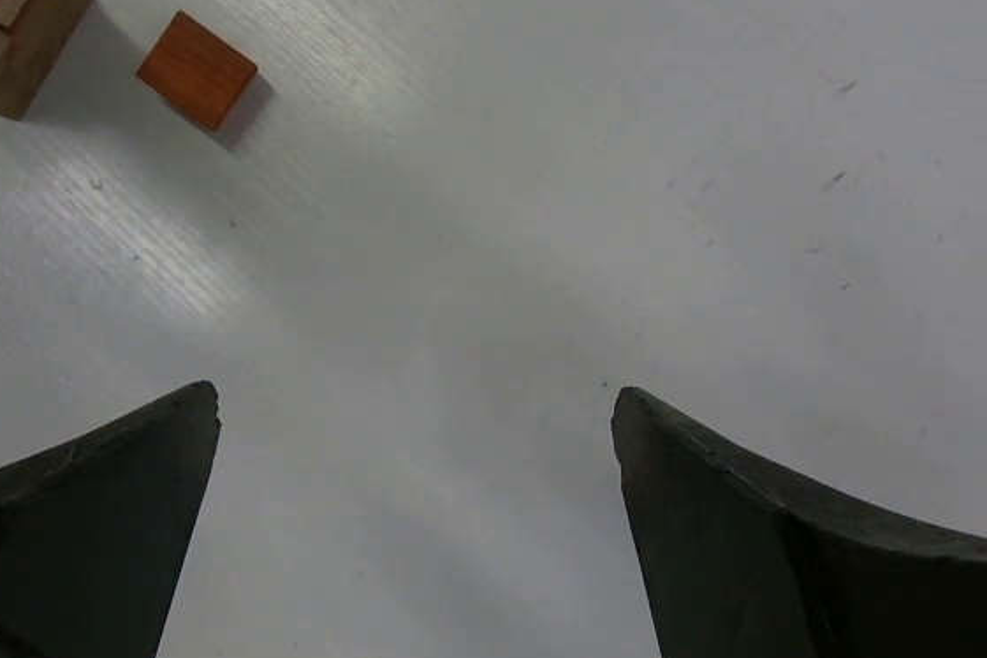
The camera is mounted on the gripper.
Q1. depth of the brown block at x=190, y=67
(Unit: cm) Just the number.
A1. 25.4

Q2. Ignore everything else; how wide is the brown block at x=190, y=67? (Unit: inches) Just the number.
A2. 1.4

